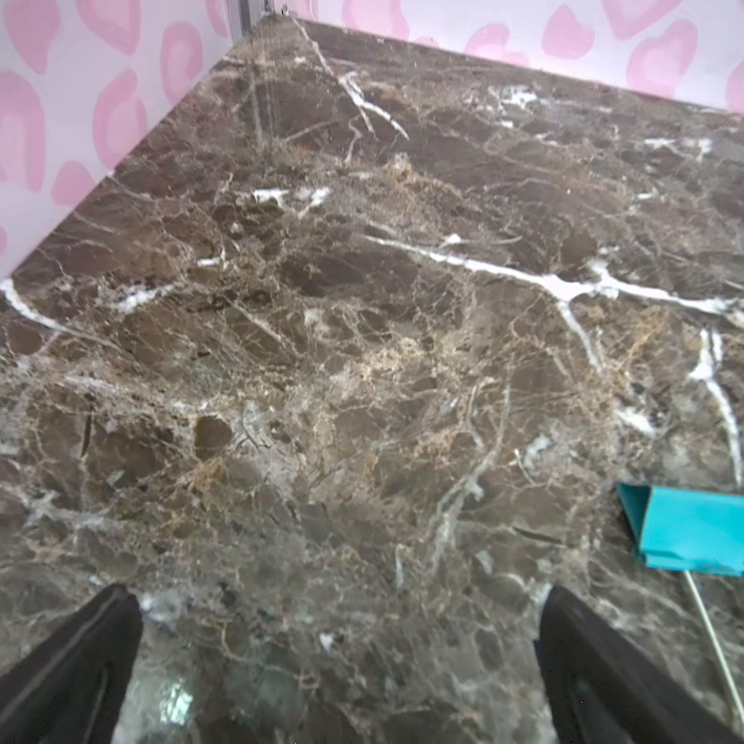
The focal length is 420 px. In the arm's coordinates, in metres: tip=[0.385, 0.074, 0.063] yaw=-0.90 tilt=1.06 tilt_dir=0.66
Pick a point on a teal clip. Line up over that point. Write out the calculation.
Teal clip: pixel (713, 531)
Spot straight below the gripper: (331, 625)
Offset right in the picture ≈ 0.127 m
Offset up in the picture ≈ 0.025 m
Picture right, in the arm's axes = (cos(yaw), sin(yaw)) = (cos(-0.90), sin(-0.90)) = (0.622, -0.783)
Picture up, in the arm's axes = (-sin(yaw), cos(yaw)) = (0.783, 0.622)
Move = offset right · picture right + offset up · picture up = 0.127 · (0.622, -0.783) + 0.025 · (0.783, 0.622) = (0.099, -0.084) m
Target = tip + move = (0.385, 0.074) + (0.099, -0.084) = (0.484, -0.010) m
Distance to move = √(0.099² + (-0.084)²) = 0.130 m
Lined up already (within 0.02 m)? 0.130 ≥ 0.02, so no
